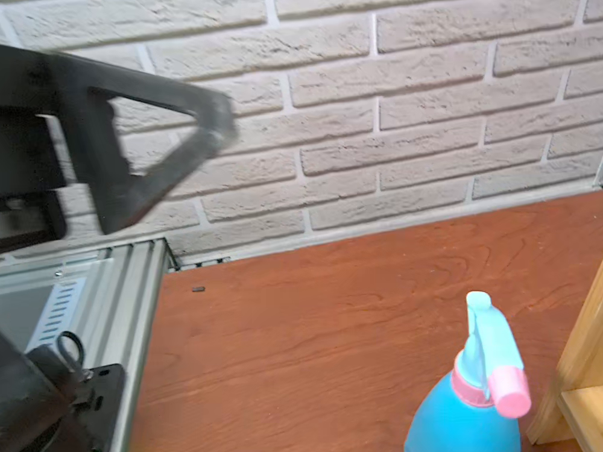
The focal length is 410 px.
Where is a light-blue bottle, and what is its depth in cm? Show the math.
Position in the image: (462, 445)
Endpoints: (419, 407), (516, 422)
Size in pixels = √((516 - 419)² + (422 - 407)²) = 98 px
True size ≈ 6.1 cm
Distance = focal length × true size / size in pixels = 410 × 6.1 / 98 = 25.5 cm
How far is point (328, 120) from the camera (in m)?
0.54
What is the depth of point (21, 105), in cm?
14.0
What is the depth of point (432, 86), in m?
0.55
